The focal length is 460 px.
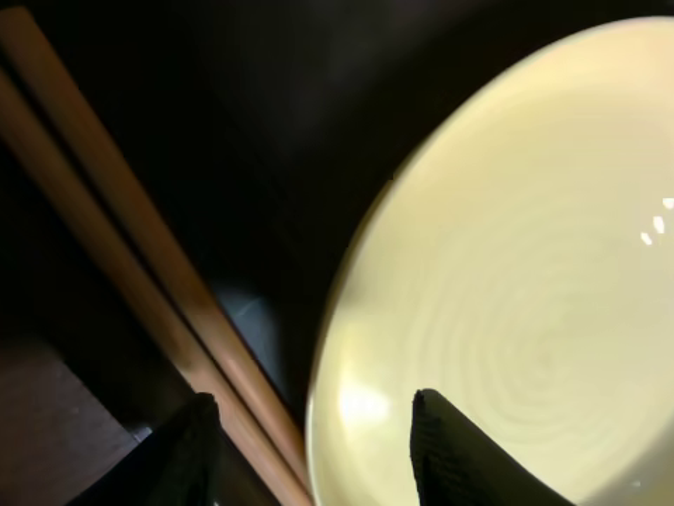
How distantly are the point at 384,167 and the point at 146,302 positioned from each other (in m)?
0.07

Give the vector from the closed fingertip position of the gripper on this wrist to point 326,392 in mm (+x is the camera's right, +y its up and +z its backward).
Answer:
(4, -4, -29)

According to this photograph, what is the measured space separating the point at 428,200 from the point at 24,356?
106mm

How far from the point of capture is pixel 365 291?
123mm

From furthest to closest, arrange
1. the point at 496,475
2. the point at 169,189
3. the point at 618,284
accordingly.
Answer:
1. the point at 618,284
2. the point at 169,189
3. the point at 496,475

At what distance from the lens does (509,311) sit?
0.15 meters

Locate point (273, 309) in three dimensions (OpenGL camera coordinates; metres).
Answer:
(-0.017, -0.015, -0.118)

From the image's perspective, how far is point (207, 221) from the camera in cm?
10.6

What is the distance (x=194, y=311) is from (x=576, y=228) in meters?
0.12

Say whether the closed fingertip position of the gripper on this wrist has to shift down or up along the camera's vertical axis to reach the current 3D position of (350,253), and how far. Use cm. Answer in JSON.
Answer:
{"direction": "up", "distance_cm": 3.4}

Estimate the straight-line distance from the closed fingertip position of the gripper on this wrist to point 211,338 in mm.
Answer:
31

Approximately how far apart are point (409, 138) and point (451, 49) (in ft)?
0.08

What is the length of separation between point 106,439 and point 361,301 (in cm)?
7.4

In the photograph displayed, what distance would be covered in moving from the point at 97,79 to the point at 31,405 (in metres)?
0.08

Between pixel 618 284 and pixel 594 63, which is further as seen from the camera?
pixel 618 284

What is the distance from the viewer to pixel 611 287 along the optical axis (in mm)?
160

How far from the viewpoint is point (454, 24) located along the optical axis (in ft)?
0.38

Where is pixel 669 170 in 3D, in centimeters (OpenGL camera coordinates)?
(10.7, 2.7, -15.4)

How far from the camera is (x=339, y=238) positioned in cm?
12.0

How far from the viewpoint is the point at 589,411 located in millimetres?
173

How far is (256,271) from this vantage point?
4.48 inches

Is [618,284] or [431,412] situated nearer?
[431,412]

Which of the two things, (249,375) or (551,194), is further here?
(551,194)

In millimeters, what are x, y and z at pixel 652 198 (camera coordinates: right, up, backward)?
(103, 18, -155)

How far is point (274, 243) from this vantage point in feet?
0.37

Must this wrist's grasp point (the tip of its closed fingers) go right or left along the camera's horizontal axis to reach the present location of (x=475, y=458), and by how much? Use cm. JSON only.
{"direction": "right", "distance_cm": 2.7}

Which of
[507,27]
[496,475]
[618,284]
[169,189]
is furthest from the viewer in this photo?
[618,284]
